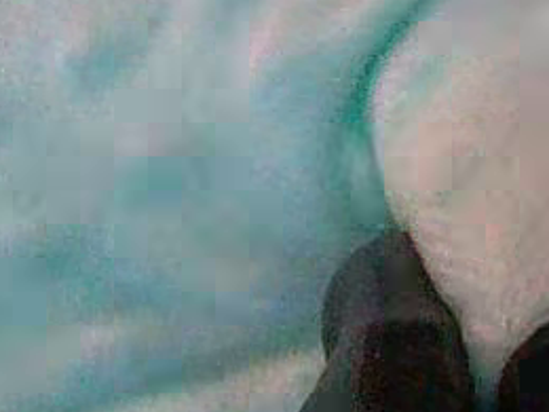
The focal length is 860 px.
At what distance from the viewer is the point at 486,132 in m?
0.083

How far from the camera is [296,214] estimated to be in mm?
102

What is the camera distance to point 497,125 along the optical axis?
0.083 meters

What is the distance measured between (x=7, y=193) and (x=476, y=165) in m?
0.062

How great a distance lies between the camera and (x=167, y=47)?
0.355ft

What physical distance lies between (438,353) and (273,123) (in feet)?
0.132

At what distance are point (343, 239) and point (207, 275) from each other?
0.018m

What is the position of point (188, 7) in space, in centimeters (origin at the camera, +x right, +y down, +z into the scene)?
(-1.0, -2.5, 10.9)

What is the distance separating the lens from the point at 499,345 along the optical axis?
74mm

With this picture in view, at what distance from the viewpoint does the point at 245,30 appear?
0.345 feet

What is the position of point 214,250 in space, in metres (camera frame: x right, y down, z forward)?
(-0.007, 0.005, 0.106)

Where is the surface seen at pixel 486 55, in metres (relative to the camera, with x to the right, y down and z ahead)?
(0.023, -0.016, 0.088)

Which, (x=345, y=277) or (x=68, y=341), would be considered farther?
(x=68, y=341)

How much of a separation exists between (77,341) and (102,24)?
41 millimetres

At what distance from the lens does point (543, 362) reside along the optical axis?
71 mm

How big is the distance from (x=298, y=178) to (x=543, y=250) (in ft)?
0.110

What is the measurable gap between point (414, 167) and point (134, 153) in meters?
0.040

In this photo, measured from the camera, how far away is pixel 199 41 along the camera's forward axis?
107 millimetres

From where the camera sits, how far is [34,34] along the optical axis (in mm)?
112

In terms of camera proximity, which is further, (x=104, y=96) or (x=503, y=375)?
(x=104, y=96)

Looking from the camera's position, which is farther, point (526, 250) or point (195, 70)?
point (195, 70)
